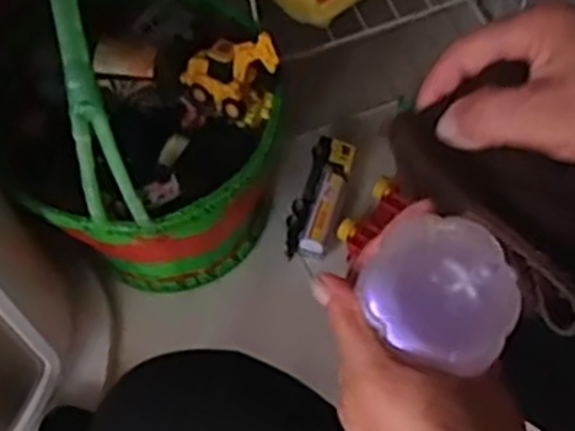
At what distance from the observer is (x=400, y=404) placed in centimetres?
30.2

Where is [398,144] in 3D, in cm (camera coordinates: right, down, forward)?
(4.9, -3.0, 36.7)

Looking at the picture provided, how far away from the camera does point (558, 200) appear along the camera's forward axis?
34.5 centimetres

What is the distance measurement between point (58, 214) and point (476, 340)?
480 millimetres

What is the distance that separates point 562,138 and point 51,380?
61.0 centimetres

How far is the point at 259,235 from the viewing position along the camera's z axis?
0.920 metres

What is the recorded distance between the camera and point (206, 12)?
85.4cm

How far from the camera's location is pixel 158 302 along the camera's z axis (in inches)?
35.69

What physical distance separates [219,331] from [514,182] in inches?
23.77

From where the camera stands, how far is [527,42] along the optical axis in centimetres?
35.3

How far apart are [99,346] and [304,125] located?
0.366m

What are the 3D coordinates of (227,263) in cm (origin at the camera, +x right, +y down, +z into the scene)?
(-6.4, 5.4, 90.4)

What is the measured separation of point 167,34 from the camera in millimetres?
845

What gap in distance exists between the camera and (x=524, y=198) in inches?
13.54

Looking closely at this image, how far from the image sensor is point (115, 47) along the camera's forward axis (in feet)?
2.540

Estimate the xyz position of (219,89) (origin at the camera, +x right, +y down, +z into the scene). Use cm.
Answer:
(-5.9, -11.0, 77.3)
